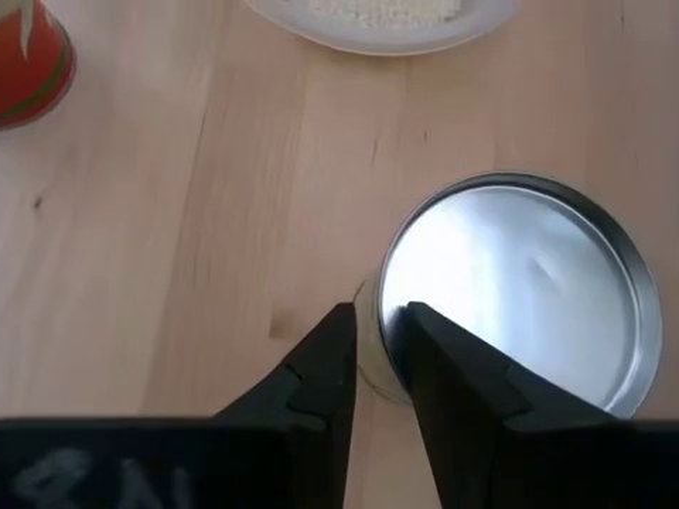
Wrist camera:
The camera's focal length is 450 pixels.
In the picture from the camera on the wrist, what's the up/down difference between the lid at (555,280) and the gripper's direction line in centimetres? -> 0.8 up
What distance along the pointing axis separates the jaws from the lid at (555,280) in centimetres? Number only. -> 1.2
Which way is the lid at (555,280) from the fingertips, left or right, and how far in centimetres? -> 4.6 right
